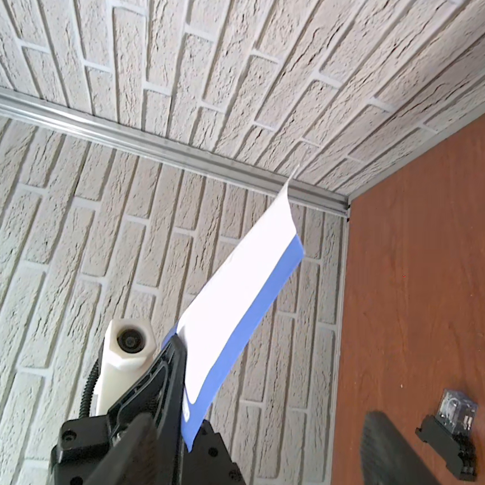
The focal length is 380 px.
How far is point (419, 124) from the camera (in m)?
0.583
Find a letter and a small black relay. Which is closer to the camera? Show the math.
Letter: pixel (242, 292), depth ≈ 16.1 cm
Small black relay: pixel (455, 434), depth ≈ 39.3 cm
Depths: 16.1 < 39.3
Closer: letter
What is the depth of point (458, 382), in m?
0.424
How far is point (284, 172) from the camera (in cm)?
80.2
